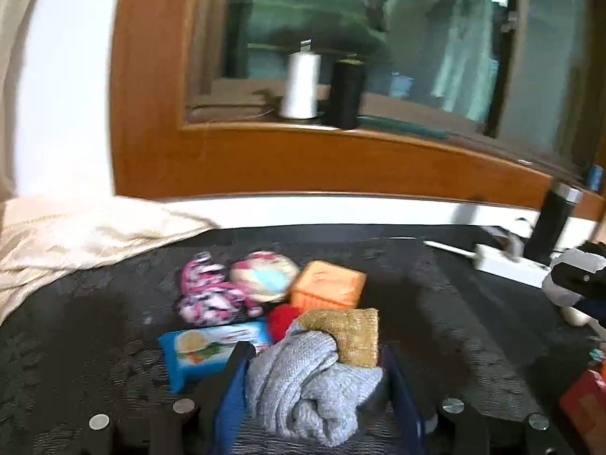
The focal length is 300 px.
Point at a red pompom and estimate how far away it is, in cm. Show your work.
Position in the image: (280, 318)
Opposite edges: (269, 333), (291, 305)
Size in pixels = sqrt((291 - 269)^2 + (333 - 305)^2) = 36 px
Real size: about 3.2 cm
Depth = focal length * real size / size in pixels = 300 * 3.2 / 36 = 26.7 cm
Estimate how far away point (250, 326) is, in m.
0.26
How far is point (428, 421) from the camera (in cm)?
6.7
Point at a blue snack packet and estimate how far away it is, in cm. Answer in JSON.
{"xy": [193, 352], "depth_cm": 22.9}
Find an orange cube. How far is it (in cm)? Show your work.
Position in the image: (323, 286)
Opposite edges: (296, 281), (358, 299)
Size in pixels = sqrt((358 - 296)^2 + (299 - 281)^2) = 65 px
Real size: about 6.0 cm
Depth = focal length * real size / size in pixels = 300 * 6.0 / 65 = 27.7 cm
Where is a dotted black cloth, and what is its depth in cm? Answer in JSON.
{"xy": [104, 363], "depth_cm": 21.9}
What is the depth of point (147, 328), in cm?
26.4
